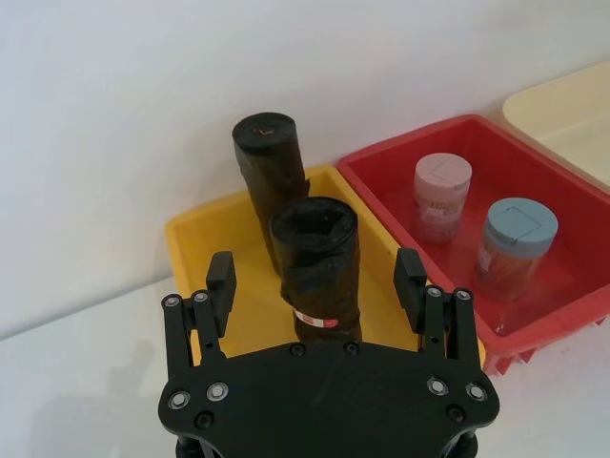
From where this photo was taken, how far away is the point at (371, 426)? Give it in millimeters.
=> ~90 mm
What's the depth of the point at (55, 324) in this frame? Give it in millimeters.
=> ~384 mm
distance the point at (579, 22) and the point at (292, 430)
Give it in millimeters.
=> ~527 mm
What is the direct line distance between the point at (371, 426) and the point at (529, 244)? Give it in millimeters.
=> ~248 mm
Of the point at (579, 22) and the point at (324, 280), which lies nearer to the camera?
=> the point at (324, 280)
I want to know how far the point at (529, 244) is from the camera. Give it in millimeters.
=> ~282 mm
Range to the point at (292, 430)? Give it in millimeters.
=> ~90 mm
Please report the distance between the lens and the point at (238, 69). Give it in millimeters.
=> ~309 mm
